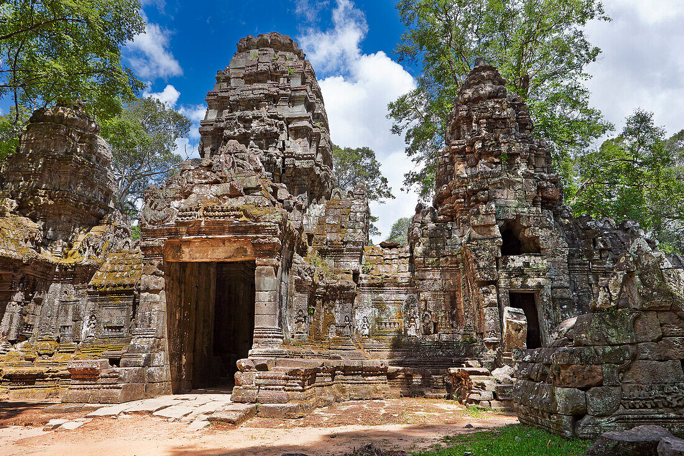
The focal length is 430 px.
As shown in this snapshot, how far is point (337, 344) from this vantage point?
11.8 metres

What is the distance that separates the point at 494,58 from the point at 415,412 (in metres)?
20.0

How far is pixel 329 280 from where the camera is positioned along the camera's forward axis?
12.1m

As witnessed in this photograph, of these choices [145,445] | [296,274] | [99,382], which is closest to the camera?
[145,445]

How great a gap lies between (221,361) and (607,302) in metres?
12.1

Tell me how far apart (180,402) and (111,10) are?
11.9 metres

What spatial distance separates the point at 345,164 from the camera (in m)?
32.2

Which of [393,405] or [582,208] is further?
[582,208]

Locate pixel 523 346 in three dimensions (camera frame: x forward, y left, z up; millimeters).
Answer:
(10133, -4256, -2764)

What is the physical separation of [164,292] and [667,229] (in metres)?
29.7

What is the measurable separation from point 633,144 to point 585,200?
334 cm

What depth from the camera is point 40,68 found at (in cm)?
1226

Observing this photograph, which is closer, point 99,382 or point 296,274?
point 99,382

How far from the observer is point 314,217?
47.8ft

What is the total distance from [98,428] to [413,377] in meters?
7.65

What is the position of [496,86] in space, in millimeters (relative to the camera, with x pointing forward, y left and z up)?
(14984, -5347, 4906)

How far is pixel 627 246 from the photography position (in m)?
12.9

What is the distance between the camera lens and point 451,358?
12.0 metres

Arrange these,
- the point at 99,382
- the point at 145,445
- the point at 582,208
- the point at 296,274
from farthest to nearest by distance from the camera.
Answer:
the point at 582,208 > the point at 296,274 > the point at 99,382 > the point at 145,445

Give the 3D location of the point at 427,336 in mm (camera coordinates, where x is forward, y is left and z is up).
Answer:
(12414, -2451, -3119)

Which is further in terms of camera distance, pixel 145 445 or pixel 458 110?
pixel 458 110

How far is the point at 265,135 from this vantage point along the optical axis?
63.8ft

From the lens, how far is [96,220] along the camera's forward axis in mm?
16094
